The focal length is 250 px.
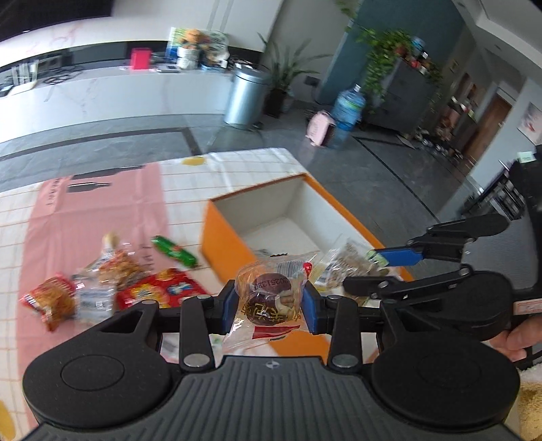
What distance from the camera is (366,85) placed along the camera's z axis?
2169mm

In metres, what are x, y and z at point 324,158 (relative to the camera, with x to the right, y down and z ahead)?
(0.366, -0.477, 1.696)

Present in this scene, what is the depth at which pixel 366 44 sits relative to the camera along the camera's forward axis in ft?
6.145

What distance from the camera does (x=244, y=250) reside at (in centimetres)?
29.6

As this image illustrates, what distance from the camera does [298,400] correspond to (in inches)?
1.80

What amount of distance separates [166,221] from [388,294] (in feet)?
1.255

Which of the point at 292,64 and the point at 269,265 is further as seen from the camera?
the point at 292,64

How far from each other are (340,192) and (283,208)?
1060mm

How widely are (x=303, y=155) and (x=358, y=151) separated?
69.8cm

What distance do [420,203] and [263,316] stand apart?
2.096 metres

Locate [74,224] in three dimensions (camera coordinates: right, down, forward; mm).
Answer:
(-345, -4, 342)

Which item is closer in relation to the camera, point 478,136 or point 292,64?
point 292,64

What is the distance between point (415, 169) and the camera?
2.327 meters

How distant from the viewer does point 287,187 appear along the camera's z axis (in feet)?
1.465

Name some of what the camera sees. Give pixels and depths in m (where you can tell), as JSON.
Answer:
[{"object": "orange box", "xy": [234, 251], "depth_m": 0.317}, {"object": "clear pastry packet", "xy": [269, 295]}]

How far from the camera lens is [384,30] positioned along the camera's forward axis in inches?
68.92

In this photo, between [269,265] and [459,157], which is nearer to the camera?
[269,265]

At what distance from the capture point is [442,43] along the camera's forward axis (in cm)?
204.3
